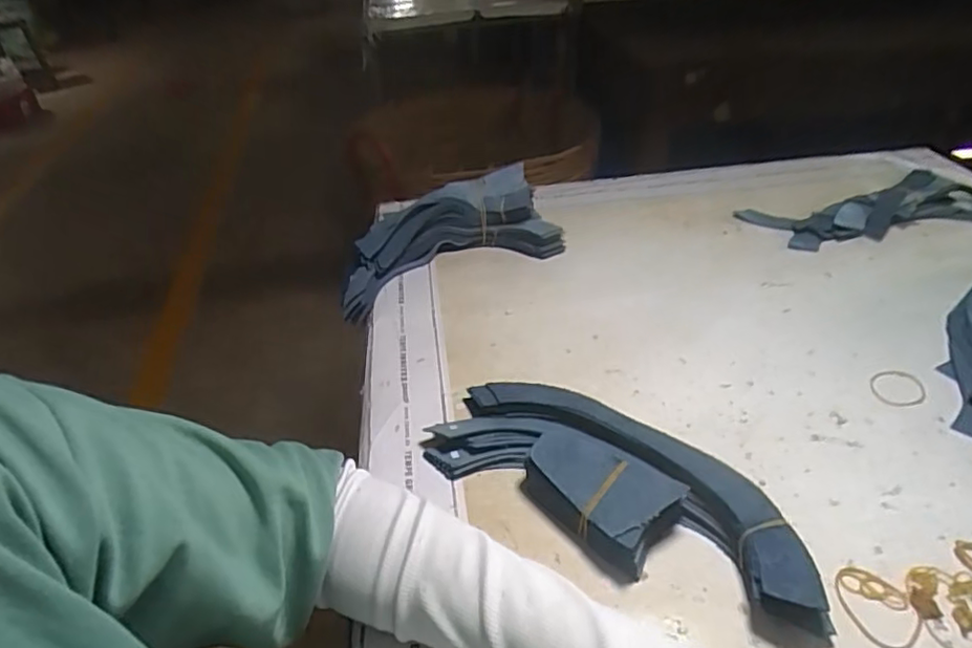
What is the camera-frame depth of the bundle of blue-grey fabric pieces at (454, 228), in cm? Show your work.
Edges: (342, 308), (563, 230)
Actual span across the line of sight: about 24.4 cm
Span in pixels = sqrt((563 - 342)^2 + (308 - 230)^2) = 234 px
Focal length: about 620 px
Depth = focal length * actual span / span in pixels = 620 * 24.4 / 234 = 64.6 cm
